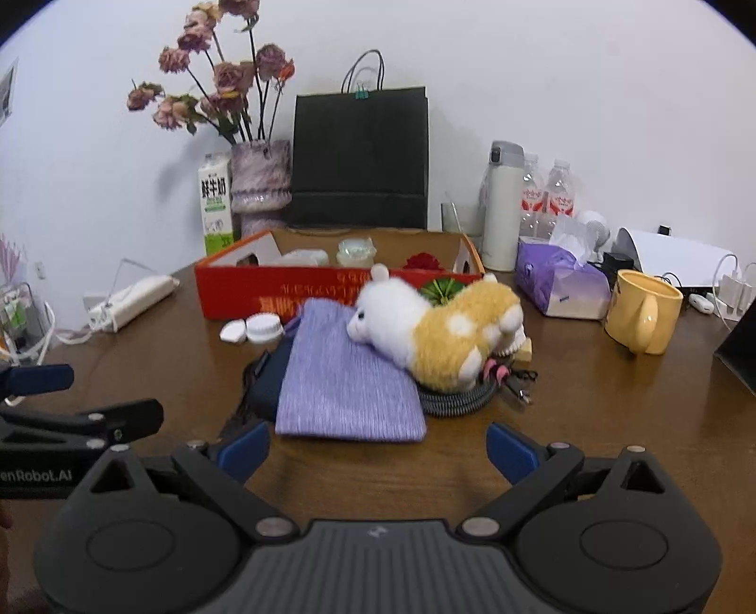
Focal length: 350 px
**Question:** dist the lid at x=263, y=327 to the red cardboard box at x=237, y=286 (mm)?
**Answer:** 65

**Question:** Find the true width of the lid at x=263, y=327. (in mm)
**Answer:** 37

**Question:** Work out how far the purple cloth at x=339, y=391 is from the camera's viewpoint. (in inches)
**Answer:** 9.4

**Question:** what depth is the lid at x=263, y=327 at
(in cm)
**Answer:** 34.9

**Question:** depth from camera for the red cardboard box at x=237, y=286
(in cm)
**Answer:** 37.0

